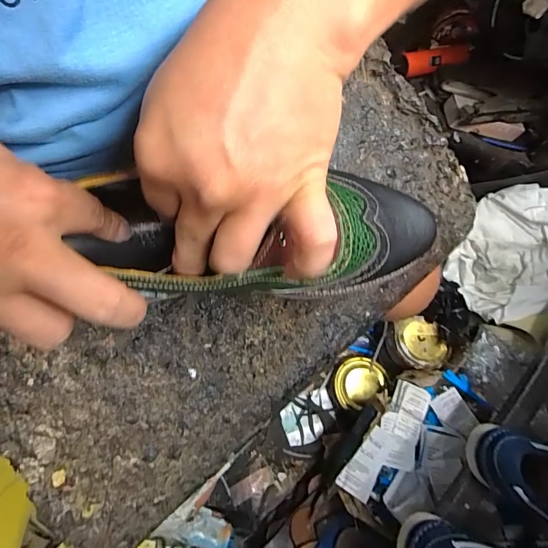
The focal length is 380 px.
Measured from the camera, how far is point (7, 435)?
0.855 ft

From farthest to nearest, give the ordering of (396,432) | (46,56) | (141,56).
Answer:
(396,432) → (141,56) → (46,56)

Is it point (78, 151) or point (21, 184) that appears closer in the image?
point (21, 184)

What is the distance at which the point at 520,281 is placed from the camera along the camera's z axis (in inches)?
27.14

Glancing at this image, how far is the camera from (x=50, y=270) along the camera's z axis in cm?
15.5

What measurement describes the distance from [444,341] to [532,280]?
0.174 meters

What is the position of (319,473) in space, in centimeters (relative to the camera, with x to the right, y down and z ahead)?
(6.9, 32.7, 69.7)

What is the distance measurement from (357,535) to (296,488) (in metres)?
0.130

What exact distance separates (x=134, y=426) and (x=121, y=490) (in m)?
0.044

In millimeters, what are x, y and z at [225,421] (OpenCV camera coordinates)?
(-42, 115, 320)

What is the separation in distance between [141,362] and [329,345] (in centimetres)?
16.3

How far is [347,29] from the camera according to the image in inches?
5.59

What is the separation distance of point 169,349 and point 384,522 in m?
0.473

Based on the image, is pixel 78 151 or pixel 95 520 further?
pixel 95 520

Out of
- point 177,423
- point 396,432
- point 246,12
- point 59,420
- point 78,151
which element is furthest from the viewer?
point 396,432

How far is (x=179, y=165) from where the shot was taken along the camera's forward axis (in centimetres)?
14.9

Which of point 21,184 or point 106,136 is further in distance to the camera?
point 106,136

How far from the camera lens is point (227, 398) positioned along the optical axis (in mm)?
320

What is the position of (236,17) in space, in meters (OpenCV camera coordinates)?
(-0.015, -0.098, 0.132)

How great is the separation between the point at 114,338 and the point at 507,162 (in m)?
0.650

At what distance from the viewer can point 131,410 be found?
29.4 cm

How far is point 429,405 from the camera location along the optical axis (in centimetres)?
66.4

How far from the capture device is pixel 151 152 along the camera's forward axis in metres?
0.149
